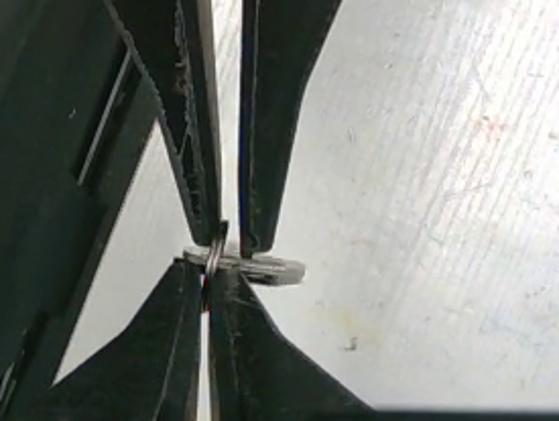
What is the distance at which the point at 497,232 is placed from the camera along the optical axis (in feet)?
1.045

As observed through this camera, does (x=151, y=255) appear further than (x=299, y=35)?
Yes

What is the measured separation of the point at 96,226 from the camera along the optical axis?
13.03 inches

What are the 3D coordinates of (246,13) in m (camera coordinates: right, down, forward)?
(-0.005, -0.028, 0.113)

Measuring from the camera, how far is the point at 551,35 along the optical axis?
0.316 meters

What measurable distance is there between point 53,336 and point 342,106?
153 millimetres

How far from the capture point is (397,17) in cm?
31.9

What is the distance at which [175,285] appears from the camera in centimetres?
13.3

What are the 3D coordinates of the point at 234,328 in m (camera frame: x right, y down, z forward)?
(-0.006, 0.016, 0.111)

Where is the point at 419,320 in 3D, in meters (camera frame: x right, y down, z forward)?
(0.054, 0.043, 0.320)

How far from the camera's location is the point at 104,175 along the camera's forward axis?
1.086ft

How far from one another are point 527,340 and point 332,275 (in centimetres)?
7.9

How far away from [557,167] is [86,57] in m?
0.193

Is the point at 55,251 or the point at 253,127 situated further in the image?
the point at 55,251

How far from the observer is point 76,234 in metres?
0.331

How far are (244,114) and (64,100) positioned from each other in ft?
0.721

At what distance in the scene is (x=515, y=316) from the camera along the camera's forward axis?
1.046 ft

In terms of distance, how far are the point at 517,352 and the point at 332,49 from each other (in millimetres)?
139

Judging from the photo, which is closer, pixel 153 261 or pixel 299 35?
pixel 299 35

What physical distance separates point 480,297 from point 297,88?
0.714 ft

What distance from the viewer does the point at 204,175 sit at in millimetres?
136
